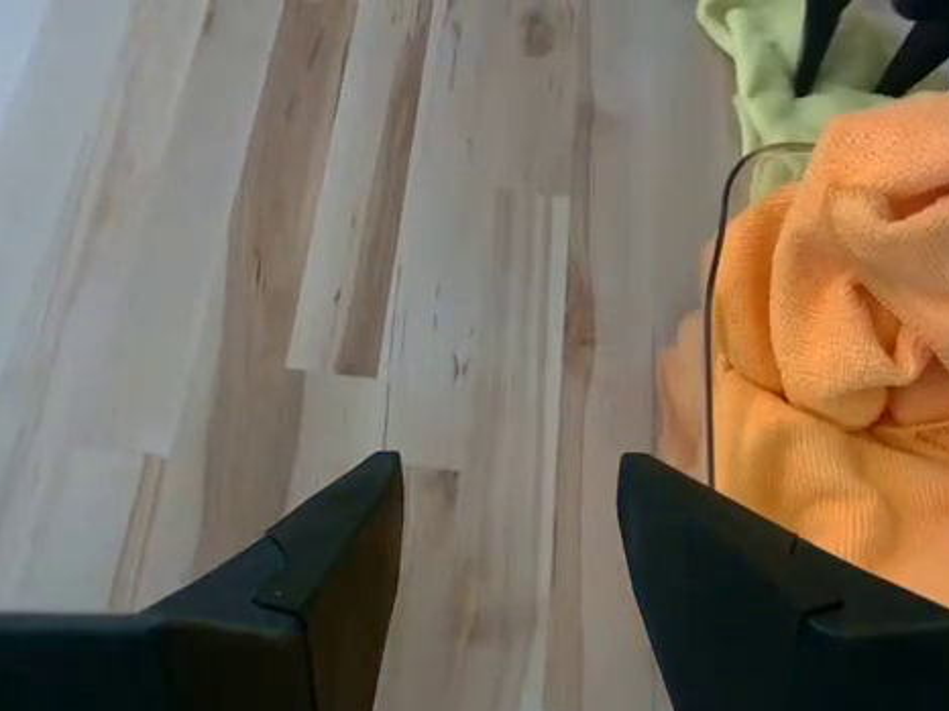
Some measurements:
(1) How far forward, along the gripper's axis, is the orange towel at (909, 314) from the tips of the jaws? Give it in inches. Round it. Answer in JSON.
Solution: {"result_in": 4}
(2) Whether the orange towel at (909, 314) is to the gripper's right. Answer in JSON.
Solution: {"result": true}
